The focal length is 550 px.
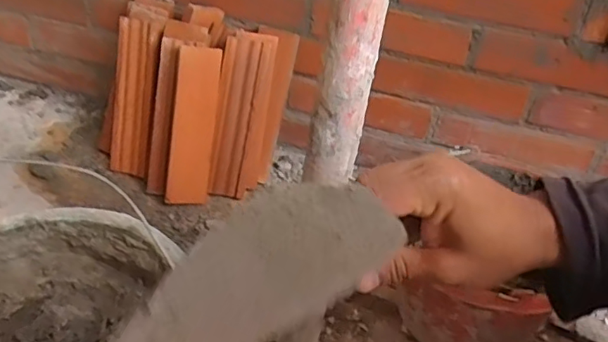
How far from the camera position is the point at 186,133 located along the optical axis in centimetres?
77.8

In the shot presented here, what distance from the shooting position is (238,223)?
268 millimetres

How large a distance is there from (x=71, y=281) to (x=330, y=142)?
26.8 cm

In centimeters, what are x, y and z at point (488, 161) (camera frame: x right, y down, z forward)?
(22.7, -1.2, 67.3)

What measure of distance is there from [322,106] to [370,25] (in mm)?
73

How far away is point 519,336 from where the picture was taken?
65.9 centimetres

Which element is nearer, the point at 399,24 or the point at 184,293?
the point at 184,293

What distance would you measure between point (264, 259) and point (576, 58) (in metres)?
0.627

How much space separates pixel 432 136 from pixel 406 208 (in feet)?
1.855

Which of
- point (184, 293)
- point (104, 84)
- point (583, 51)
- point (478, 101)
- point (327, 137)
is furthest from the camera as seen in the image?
point (104, 84)

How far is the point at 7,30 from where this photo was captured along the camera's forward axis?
3.286ft

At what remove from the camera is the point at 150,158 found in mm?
800

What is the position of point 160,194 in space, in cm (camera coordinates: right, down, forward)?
(-20.9, 3.4, 80.1)

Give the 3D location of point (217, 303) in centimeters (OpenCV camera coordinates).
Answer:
(-3.6, 5.4, 22.4)

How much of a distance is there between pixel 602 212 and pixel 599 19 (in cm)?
46.3

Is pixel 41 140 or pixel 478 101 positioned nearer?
pixel 478 101

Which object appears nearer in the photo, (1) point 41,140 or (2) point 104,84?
(1) point 41,140

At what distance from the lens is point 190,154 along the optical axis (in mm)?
789

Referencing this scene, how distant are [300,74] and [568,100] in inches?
15.28

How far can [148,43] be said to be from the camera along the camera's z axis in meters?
0.783

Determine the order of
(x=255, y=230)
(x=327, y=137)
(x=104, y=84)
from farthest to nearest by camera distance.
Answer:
(x=104, y=84)
(x=327, y=137)
(x=255, y=230)

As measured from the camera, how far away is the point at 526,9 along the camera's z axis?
699 millimetres

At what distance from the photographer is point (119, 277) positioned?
0.502m
